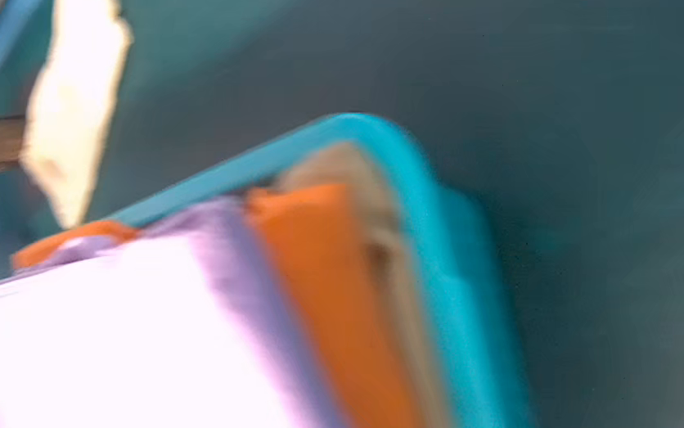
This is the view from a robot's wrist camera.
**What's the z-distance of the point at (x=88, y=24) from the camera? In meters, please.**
0.51

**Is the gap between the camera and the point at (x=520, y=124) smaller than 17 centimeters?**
no

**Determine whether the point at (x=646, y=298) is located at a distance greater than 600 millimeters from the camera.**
no

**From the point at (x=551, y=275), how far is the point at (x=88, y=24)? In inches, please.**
18

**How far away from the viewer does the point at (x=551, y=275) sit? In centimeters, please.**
28

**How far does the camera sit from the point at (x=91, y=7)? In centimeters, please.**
50

